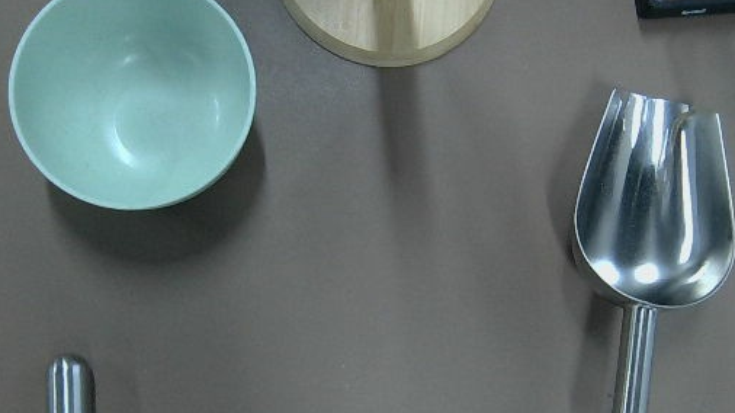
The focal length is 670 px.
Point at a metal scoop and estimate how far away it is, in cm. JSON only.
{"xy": [652, 214], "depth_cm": 41.2}
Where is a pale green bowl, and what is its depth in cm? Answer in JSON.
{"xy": [132, 70], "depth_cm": 41.7}
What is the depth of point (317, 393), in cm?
41.7
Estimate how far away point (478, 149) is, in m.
0.434
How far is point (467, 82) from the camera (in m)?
0.437
